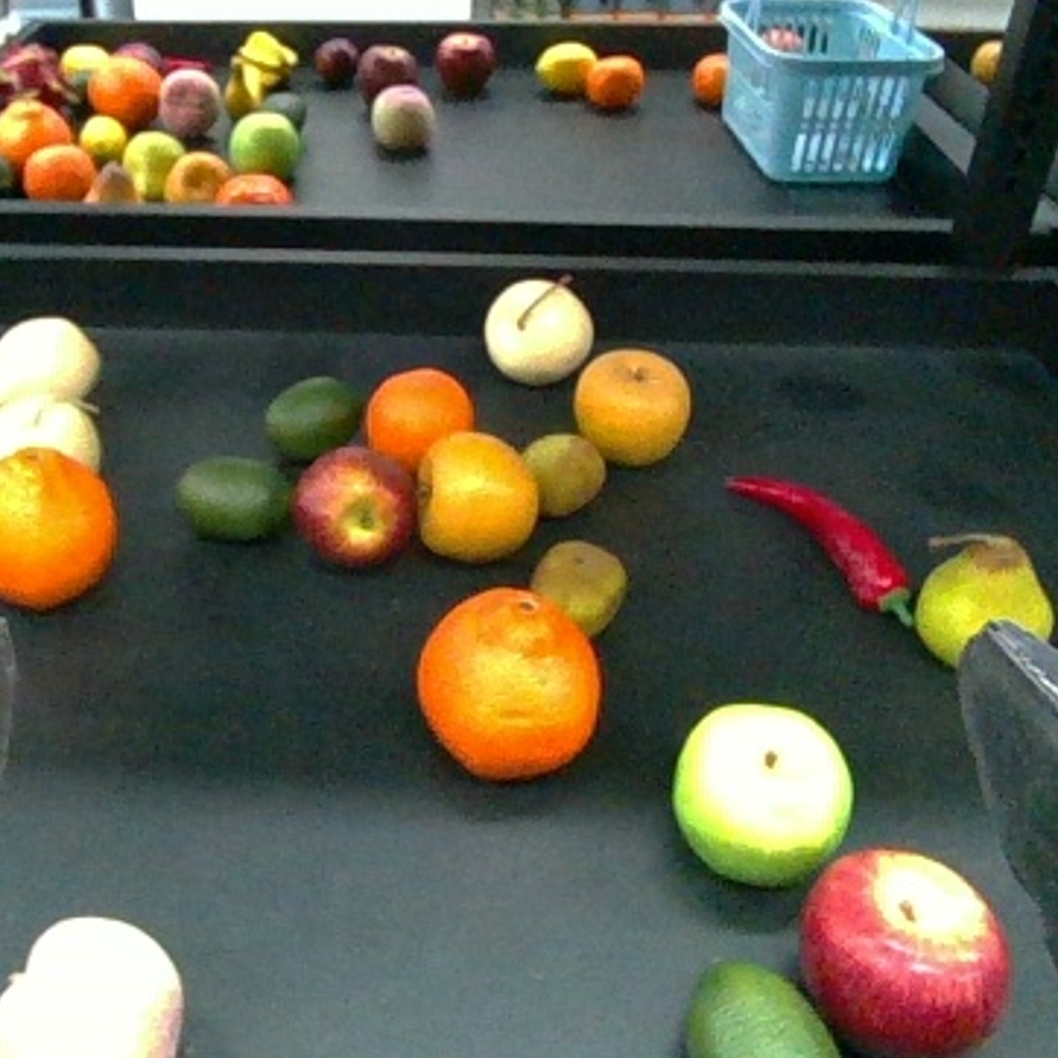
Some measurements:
distance from camera to the green apple @ <761, 790>? Answer in cm.

54.6 centimetres

check: width of the green apple @ <761, 790> < 3.6 centimetres?

no

hey which is further back, the red chilli or the orange

the red chilli

So how far is the red chilli @ <866, 559> from the green apple @ <761, 790>? Answer in cm.

25.6 centimetres

what depth is the red apple @ <901, 951> at
Answer in cm.

47.0 centimetres

